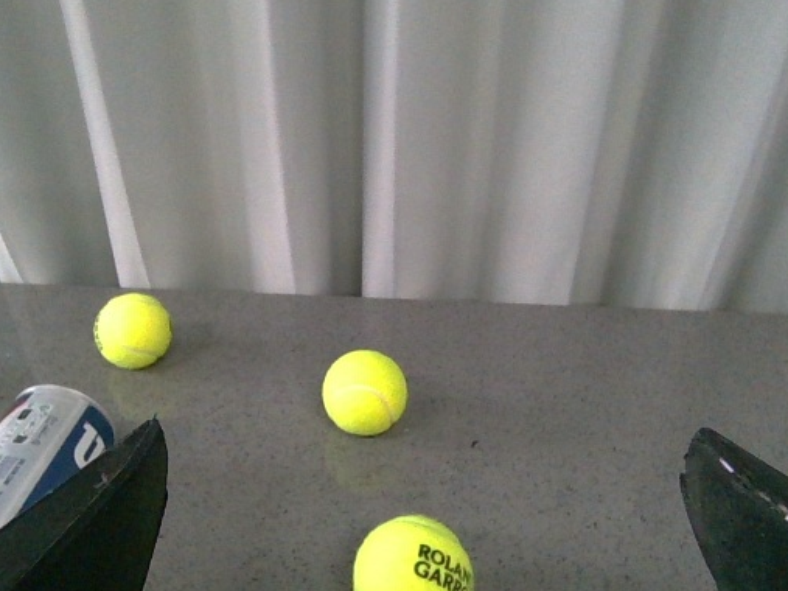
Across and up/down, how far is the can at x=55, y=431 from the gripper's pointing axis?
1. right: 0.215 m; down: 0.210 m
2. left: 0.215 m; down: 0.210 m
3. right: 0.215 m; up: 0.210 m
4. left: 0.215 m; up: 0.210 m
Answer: 2.
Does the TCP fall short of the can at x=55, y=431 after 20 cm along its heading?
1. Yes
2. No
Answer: 1.
